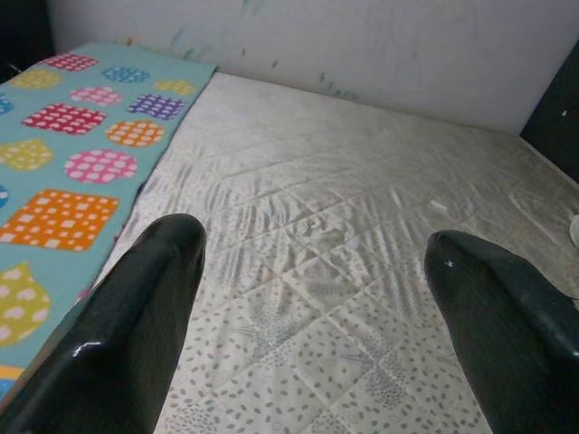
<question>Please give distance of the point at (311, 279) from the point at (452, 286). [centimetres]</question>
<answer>~52.2 cm</answer>
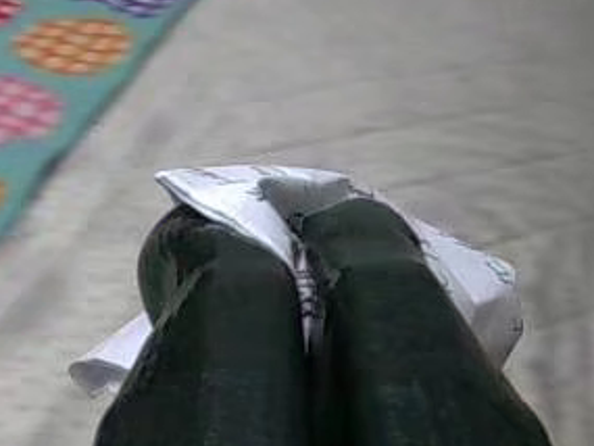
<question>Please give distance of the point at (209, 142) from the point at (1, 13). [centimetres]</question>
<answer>~32.5 cm</answer>
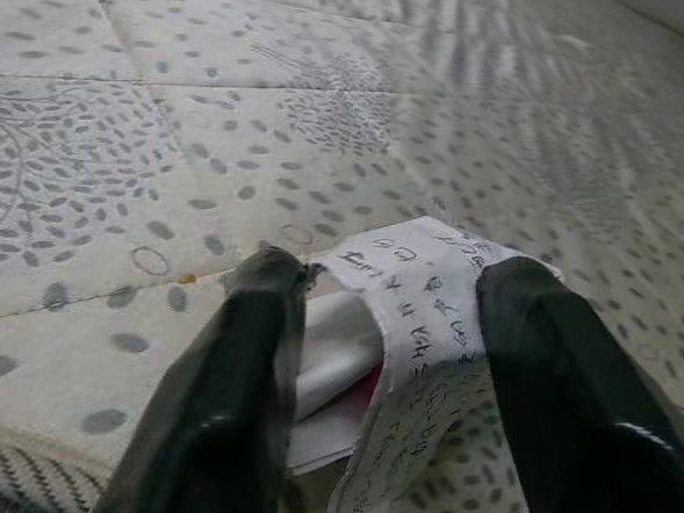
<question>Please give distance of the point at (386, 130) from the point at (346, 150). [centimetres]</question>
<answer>~3.9 cm</answer>
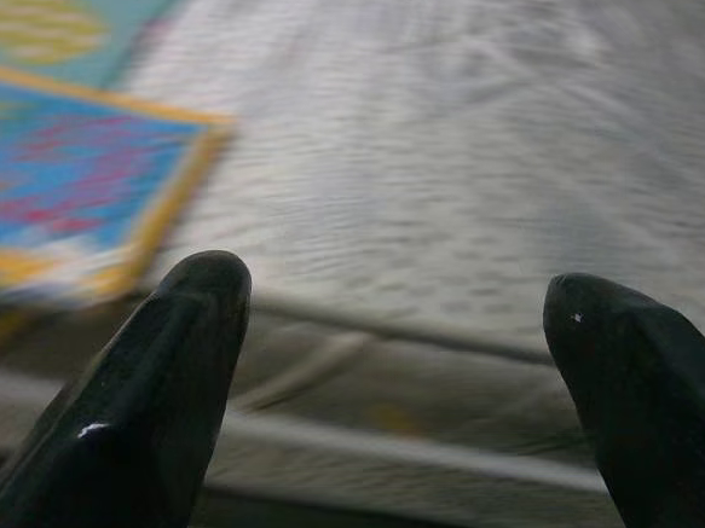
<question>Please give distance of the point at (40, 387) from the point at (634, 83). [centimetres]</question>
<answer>~53.5 cm</answer>
